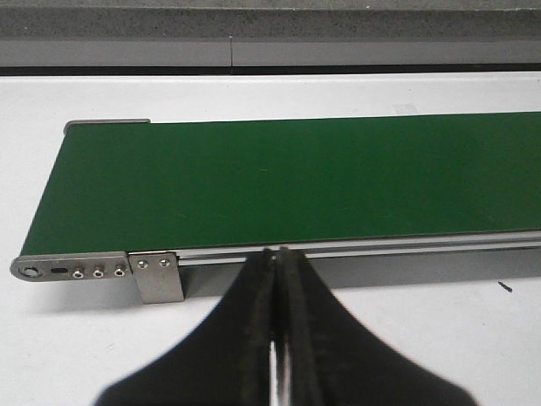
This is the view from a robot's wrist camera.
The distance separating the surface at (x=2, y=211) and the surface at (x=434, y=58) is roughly 22.4 inches.
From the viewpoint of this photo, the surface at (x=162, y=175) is 14.4 inches away.
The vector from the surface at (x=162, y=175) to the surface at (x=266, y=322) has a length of 11.8 inches.
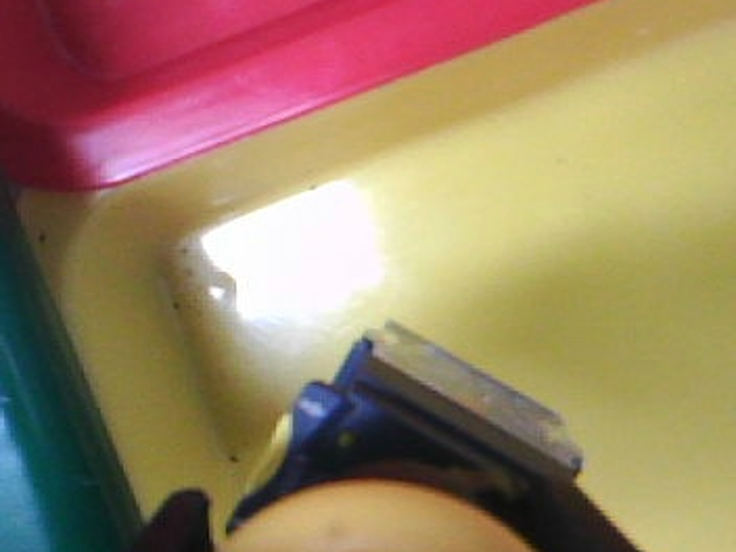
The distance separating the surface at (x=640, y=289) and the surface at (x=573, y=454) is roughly 4.6 inches.
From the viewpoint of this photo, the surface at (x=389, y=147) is 8.9 inches away.
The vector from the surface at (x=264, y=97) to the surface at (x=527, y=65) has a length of 2.2 inches.
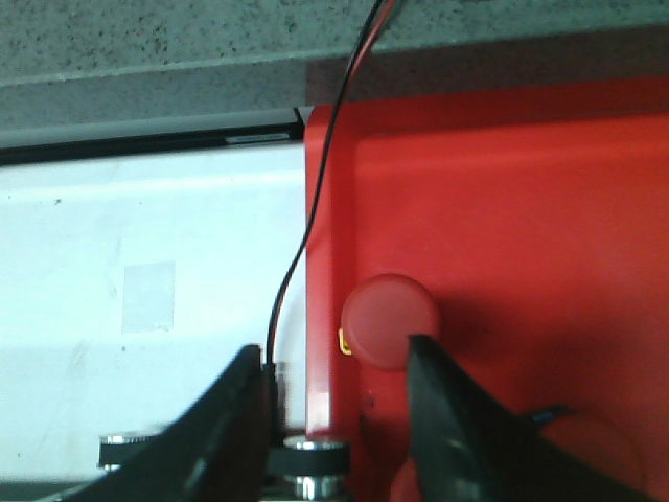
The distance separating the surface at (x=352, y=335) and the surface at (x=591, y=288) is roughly 5.4 inches.
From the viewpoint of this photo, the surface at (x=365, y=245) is 11.2 inches away.
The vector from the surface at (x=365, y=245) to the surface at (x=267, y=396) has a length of 6.9 inches.
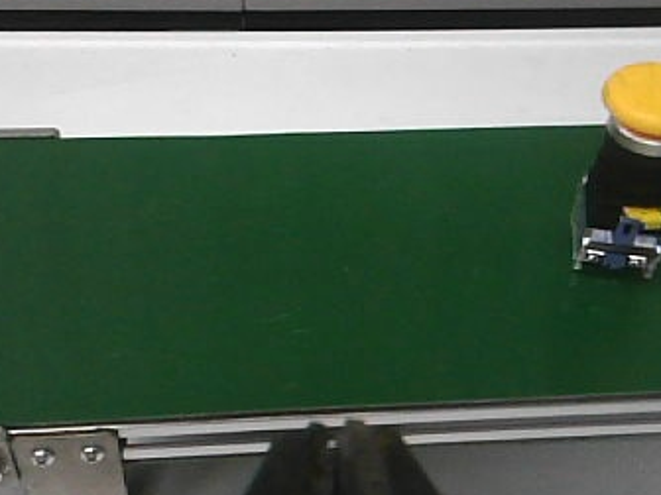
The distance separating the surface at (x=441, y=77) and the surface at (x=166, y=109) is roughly 6.4 inches.
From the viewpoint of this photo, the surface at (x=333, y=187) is 15.6 inches away.
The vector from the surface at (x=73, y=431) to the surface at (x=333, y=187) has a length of 5.8 inches.
